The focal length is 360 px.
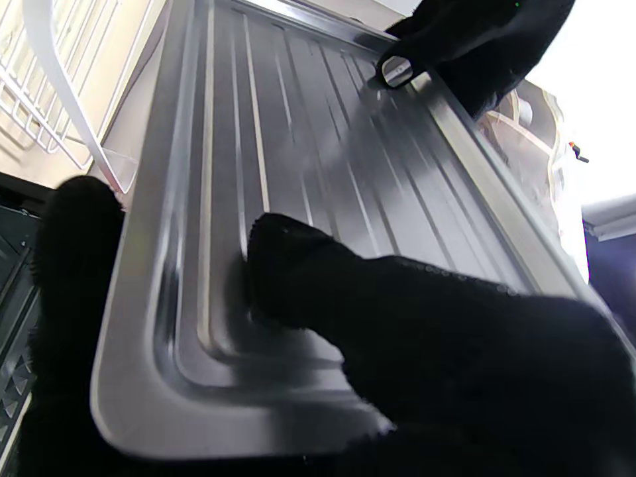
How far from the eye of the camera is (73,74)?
318mm

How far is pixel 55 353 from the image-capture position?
7.2 centimetres

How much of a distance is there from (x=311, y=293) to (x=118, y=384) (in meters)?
0.04

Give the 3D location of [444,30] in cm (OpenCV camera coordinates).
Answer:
(7.1, -11.7, 21.1)

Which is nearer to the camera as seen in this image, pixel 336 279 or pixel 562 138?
pixel 336 279

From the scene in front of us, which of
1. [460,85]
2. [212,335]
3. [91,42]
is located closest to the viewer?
[212,335]

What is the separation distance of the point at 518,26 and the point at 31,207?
31.5cm

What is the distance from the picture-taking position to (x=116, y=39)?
0.41 meters

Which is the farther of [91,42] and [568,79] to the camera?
[568,79]

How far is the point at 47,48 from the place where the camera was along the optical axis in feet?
0.39

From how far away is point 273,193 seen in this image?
0.15 meters

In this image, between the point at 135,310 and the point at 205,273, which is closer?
the point at 135,310

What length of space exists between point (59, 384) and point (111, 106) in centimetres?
46.9

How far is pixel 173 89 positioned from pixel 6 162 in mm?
246

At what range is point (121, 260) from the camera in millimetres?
84

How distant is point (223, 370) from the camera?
0.09 meters

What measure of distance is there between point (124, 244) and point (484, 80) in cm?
23.7

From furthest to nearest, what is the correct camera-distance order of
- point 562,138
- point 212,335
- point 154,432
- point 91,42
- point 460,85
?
point 562,138 > point 91,42 > point 460,85 > point 212,335 > point 154,432

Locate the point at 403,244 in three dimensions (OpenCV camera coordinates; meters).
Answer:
(0.037, 0.003, 0.164)

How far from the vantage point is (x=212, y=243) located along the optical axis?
0.384ft

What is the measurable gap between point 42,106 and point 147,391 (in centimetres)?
32.1

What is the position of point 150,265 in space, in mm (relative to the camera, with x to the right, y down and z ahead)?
(-42, 7, 87)

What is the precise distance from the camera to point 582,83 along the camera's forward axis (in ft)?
3.30
